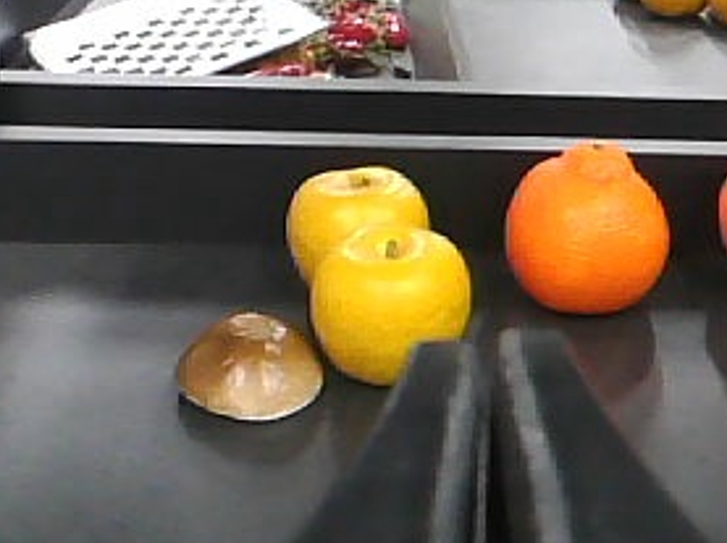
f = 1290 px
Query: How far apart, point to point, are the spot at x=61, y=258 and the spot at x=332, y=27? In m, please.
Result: About 0.430 m apart.
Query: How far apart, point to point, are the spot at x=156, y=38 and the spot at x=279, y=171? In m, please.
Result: About 0.356 m apart.
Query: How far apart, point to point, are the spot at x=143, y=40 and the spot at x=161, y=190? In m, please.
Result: About 0.334 m apart.
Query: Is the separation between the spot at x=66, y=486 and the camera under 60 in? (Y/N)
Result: Y.
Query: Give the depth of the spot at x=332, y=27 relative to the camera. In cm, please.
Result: I'd say 114.6 cm.
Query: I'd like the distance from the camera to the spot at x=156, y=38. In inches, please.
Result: Approximately 43.3 in.
